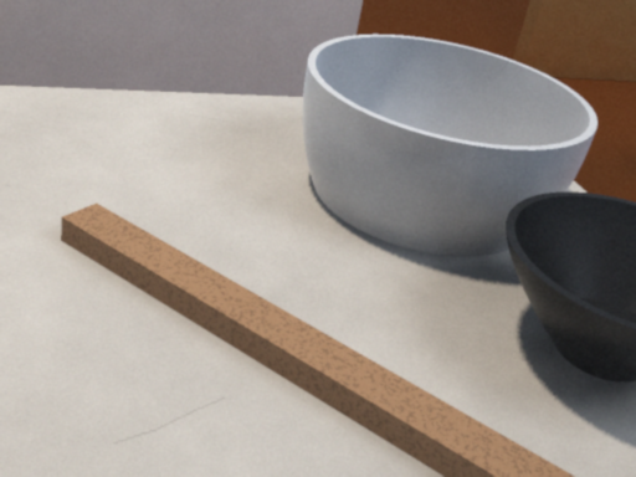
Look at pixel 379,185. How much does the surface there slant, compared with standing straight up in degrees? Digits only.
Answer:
10
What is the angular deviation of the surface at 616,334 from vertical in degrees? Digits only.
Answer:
27
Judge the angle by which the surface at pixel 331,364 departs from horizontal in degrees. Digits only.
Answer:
0
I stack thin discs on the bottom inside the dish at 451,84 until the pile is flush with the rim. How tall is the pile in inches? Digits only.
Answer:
2
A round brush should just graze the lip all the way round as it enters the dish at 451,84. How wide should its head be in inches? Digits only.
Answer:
5
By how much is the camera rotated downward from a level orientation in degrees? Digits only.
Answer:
30
